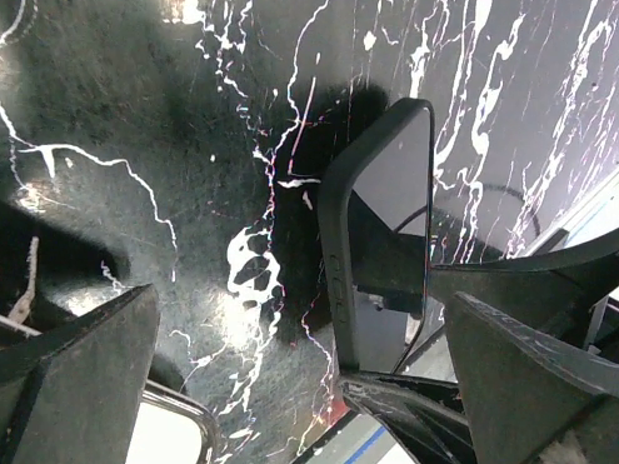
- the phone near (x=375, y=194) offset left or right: 2.6 cm to the right
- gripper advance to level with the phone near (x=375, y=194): 4.6 cm
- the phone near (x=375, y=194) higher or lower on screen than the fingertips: higher
